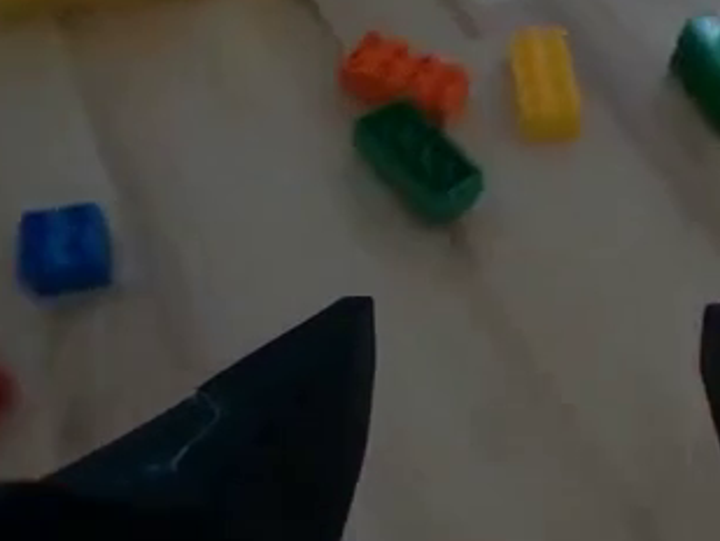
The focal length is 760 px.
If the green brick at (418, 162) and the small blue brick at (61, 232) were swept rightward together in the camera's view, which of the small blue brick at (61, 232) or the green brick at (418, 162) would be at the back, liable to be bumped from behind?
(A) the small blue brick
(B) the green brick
(A) the small blue brick
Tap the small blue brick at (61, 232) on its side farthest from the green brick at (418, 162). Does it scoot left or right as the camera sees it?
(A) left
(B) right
(B) right
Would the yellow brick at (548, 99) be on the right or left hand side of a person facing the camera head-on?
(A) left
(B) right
(A) left
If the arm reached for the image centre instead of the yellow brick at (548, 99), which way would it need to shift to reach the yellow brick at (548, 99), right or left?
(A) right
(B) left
(A) right
